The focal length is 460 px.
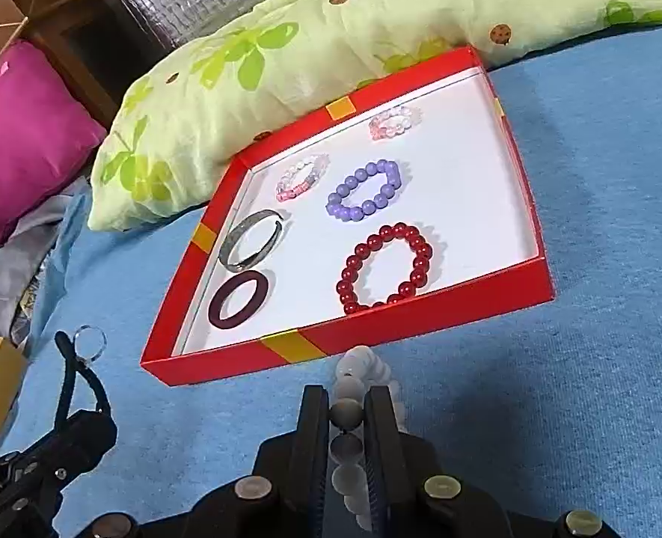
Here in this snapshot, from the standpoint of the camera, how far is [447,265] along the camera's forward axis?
0.243m

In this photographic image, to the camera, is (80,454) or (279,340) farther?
(279,340)

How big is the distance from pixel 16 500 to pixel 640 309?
10.24 inches

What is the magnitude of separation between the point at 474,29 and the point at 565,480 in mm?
337

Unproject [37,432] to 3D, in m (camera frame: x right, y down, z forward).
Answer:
(-0.317, 0.173, 0.400)

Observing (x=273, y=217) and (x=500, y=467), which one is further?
(x=273, y=217)

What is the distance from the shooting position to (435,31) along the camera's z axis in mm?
341

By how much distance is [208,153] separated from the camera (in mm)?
445

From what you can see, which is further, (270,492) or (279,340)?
(279,340)

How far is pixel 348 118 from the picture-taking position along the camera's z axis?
1.398ft

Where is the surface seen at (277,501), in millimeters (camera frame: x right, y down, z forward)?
(-9, 41, 73)

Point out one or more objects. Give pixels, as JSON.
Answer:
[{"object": "red tray", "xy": [333, 349]}, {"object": "silver bangle", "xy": [252, 239]}, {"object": "purple bead bracelet", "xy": [364, 190]}, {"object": "dark maroon ring", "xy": [239, 298]}, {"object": "metal ring", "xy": [91, 342]}, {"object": "white bead bracelet", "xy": [351, 394]}]

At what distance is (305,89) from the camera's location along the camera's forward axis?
0.398m

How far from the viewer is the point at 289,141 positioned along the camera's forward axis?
453 millimetres

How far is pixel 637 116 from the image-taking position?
24.2 cm

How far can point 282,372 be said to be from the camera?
262mm

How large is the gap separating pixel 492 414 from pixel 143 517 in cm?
21.7
